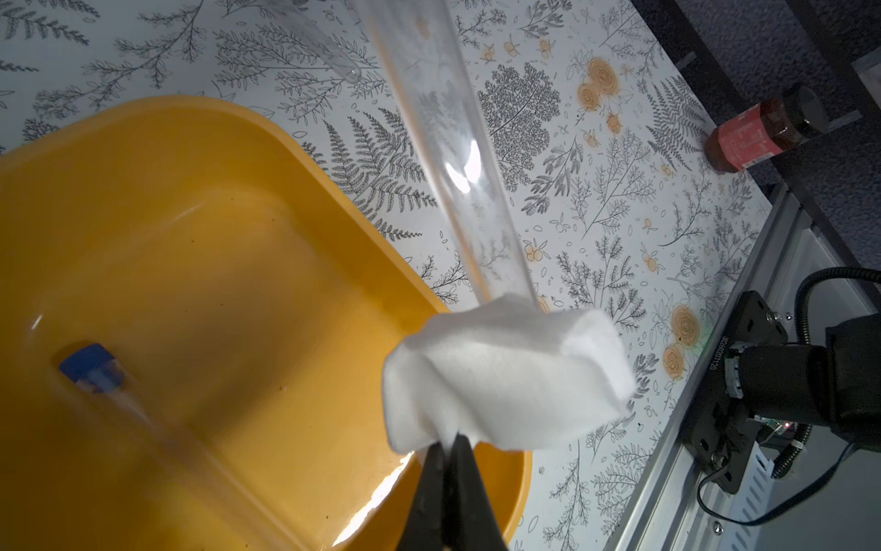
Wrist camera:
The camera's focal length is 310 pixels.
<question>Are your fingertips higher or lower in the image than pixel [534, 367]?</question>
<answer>In the image, the fingertips appear lower than pixel [534, 367].</answer>
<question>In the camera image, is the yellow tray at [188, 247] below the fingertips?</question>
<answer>No.</answer>
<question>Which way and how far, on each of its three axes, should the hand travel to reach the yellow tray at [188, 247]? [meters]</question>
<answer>To touch the yellow tray, the robot must shift its gripper 0.146 meters left, 0.021 meters up and 0.101 meters forward.</answer>
